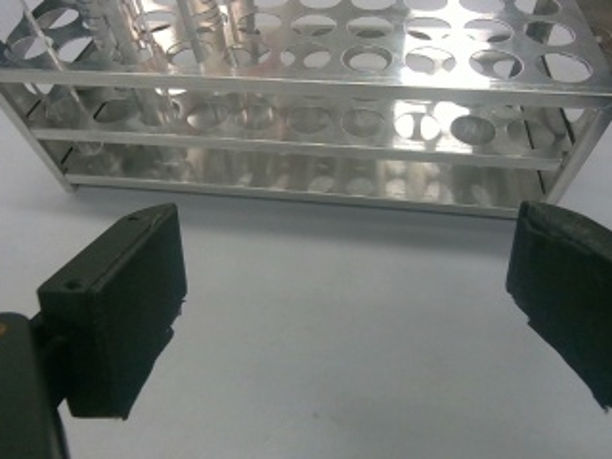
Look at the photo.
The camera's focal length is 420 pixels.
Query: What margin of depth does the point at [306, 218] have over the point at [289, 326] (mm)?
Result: 34
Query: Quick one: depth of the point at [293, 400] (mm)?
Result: 152
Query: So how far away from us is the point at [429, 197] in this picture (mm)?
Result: 193
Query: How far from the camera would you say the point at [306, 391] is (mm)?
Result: 154
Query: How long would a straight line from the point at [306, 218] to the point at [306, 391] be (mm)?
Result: 83
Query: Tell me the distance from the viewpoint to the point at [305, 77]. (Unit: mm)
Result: 152
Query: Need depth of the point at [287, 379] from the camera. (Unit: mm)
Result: 158
